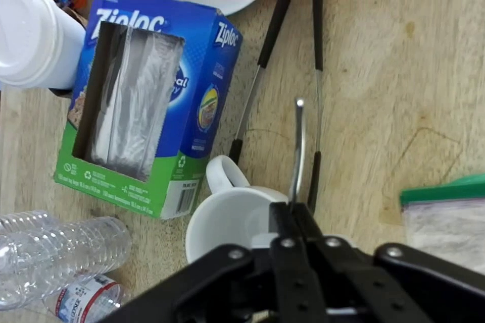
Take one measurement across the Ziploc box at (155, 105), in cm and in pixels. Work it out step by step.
Real size ≈ 14.8 cm
Opposite edges: (74, 85), (218, 121)
Apparent size = sqrt((218 - 74)^2 + (121 - 85)^2) = 148 px
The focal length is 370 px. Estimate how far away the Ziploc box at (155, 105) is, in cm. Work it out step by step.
Distance = focal length * real size / apparent size = 370 * 14.8 / 148 = 37.0 cm
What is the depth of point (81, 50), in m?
0.365
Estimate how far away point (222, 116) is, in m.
0.410
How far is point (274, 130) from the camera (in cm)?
39.1
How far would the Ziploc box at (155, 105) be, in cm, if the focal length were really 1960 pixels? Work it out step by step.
Distance = focal length * real size / apparent size = 1960 * 14.8 / 148 = 196.0 cm
